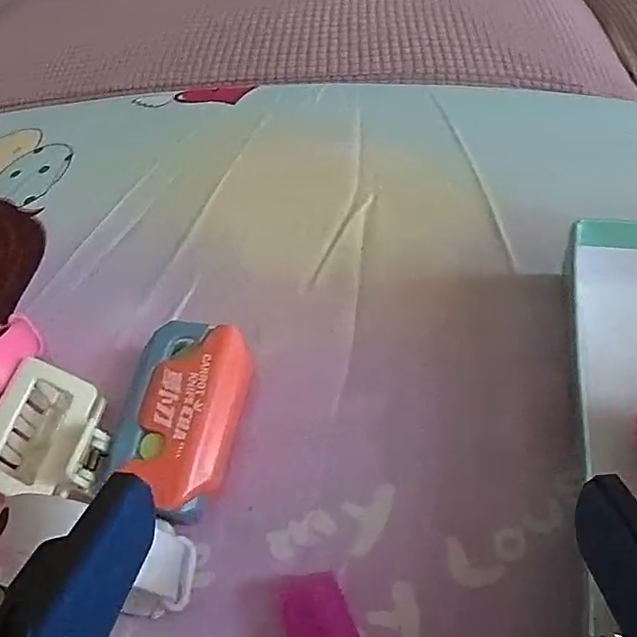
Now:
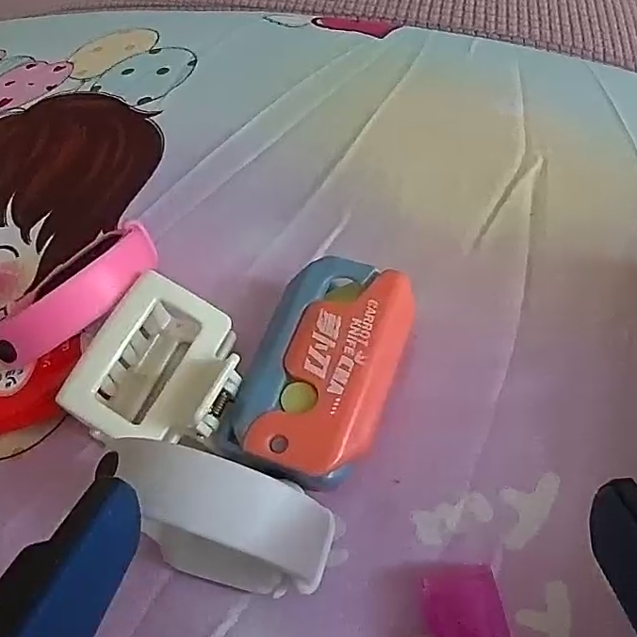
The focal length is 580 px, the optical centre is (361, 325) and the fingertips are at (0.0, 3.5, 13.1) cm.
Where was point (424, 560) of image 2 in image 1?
[278, 573]
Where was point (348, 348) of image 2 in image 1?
[188, 398]
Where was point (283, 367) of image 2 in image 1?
[138, 422]
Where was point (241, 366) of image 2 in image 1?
[106, 425]
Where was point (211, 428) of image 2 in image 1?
[88, 480]
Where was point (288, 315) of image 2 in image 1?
[142, 377]
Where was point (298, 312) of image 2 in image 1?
[148, 374]
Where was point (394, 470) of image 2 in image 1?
[246, 498]
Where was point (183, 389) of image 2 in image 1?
[60, 452]
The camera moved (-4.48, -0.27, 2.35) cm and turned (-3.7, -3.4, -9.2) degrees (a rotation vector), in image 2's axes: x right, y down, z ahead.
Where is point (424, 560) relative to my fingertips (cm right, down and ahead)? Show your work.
In image 1: (278, 573)
Lens distortion: too large to triangulate
Depth by eye ~ 15.1 cm
Right of the camera ~ 1.8 cm
Down from the camera ~ 6.5 cm
Offset = (right, down, depth) - fingertips = (1.8, 6.5, 15.1) - (0.0, 3.5, 13.1) = (1.8, 3.0, 2.0) cm
Would closing now pinch that exact spot? no
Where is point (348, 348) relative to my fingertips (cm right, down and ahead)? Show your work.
In image 1: (188, 398)
Lens distortion: small
Corrected for the turn = (188, 398) rotated by (3.7, 3.4, 9.2) degrees = (219, 334)
Disparity in x = 219 - 348 = -129 px
Pixels from centre = 219 - 361 = -142 px
Depth = (focal length * move right - pixels from centre * move ahead) / disparity = (580 * (-4.48) - (-142) * 2.35) / (-129) = (-2598.4 - (-333.7)) / (-129) = -2264.7 / (-129) = 17.6 cm
Right of the camera = (x - centre x) * depth / focal length = (348 - 361) * 17.6 / 580 = -0.4 cm
Down from the camera = (y - centre y) * depth / focal length = (348 - 325) * 17.6 / 580 = 0.7 cm
Offset = (right, down, depth) - fingertips = (-0.4, 0.7, 17.6) - (0.0, 3.5, 13.1) = (-0.4, -2.8, 4.5) cm
Would closing now pinch that exact spot? no
